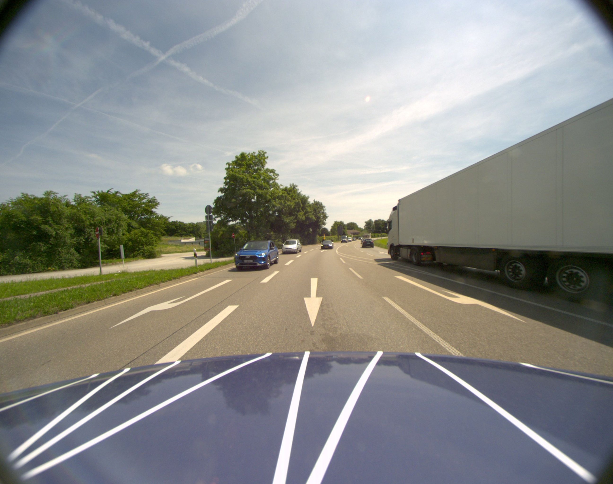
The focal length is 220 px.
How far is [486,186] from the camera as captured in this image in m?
6.77

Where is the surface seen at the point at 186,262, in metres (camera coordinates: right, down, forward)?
(-12.31, 1.79, 21.76)

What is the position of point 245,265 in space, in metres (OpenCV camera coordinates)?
(-3.33, 1.10, 11.43)

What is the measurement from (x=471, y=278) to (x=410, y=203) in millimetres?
5204

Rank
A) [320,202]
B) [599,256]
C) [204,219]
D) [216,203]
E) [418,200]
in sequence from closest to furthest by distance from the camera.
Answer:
[599,256], [418,200], [204,219], [216,203], [320,202]

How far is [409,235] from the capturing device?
12.3 m

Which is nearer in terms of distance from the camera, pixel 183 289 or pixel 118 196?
pixel 183 289

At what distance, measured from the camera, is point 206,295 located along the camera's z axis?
7045 mm

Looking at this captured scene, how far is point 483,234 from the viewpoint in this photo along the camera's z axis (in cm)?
690

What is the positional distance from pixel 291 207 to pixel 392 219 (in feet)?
76.2

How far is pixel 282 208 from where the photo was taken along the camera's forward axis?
33.7m

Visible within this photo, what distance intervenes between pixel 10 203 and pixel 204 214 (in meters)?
15.5

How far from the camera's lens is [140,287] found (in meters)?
7.36

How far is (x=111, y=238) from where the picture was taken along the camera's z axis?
20.1m

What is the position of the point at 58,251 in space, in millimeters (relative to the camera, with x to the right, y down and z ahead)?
(-18109, 501, 15638)

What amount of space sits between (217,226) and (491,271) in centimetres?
2789

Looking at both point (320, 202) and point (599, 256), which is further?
point (320, 202)

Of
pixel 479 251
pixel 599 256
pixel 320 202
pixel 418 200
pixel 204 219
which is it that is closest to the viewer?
pixel 599 256

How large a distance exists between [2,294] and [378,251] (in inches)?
1051

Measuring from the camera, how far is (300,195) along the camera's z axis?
152 feet

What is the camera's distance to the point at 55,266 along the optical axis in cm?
1559

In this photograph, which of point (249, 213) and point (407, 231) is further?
point (249, 213)

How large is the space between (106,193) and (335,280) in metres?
34.3
